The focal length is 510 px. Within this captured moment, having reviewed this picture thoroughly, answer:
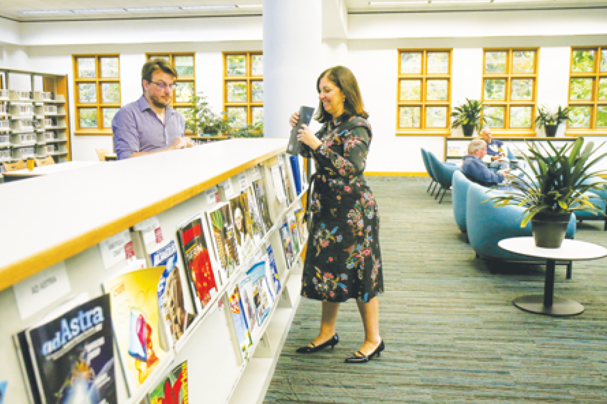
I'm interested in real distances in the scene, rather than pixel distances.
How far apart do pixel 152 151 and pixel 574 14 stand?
10.2 meters

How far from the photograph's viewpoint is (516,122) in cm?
1106

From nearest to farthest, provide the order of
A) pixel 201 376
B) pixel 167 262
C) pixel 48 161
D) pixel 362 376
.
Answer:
1. pixel 167 262
2. pixel 201 376
3. pixel 362 376
4. pixel 48 161

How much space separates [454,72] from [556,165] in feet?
26.6

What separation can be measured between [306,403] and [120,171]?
1.42m

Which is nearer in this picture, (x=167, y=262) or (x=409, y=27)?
(x=167, y=262)

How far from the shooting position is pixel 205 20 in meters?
10.8

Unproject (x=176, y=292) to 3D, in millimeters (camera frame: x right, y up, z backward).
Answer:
(-352, -250, -1401)

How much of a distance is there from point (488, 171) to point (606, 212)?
1723 millimetres

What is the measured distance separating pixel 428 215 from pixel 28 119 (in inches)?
287

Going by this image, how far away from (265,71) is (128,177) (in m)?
3.18

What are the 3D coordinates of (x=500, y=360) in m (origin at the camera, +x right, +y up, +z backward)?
(1.08, -0.88, -2.85)

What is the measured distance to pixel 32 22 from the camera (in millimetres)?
10908

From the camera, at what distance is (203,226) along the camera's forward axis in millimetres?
1690

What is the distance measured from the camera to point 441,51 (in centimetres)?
1099

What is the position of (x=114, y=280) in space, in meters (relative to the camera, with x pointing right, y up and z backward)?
(-0.41, -0.17, -1.09)

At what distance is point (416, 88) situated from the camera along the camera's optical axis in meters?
11.1

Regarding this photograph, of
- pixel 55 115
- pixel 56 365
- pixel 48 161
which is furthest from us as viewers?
pixel 55 115

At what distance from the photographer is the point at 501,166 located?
688 cm

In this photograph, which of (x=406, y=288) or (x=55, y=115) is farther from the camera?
(x=55, y=115)

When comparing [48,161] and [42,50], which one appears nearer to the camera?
[48,161]

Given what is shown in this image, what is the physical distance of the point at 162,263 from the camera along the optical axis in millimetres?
1360

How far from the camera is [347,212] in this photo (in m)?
2.58
